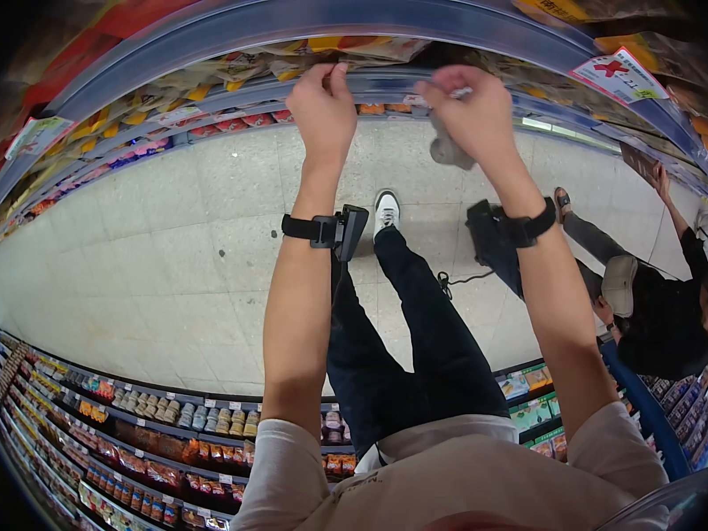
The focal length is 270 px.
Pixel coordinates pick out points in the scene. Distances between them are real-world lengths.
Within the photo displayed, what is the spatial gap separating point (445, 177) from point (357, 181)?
37.6 cm

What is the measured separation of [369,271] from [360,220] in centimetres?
97.0

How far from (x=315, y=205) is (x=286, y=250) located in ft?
0.192

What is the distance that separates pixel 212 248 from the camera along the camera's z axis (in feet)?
3.907

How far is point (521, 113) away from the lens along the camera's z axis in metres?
0.582

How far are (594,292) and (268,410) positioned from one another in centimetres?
117.6

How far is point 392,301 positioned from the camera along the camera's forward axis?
1.346 metres

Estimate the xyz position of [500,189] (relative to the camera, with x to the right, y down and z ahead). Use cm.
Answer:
(14.9, -7.8, 24.1)

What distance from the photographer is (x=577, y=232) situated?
103.2 cm

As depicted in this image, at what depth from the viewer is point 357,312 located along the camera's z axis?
2.586 ft

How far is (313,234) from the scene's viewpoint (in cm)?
29.2

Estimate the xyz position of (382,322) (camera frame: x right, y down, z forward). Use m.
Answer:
(0.151, 0.308, 1.436)

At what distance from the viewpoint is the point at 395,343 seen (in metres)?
1.497

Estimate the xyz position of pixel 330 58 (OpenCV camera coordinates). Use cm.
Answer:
(-3.5, -26.4, 27.3)

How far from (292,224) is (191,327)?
1.513 metres

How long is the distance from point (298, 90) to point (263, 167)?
844 millimetres

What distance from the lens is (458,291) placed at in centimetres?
143.7

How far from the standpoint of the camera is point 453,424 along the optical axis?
422 mm
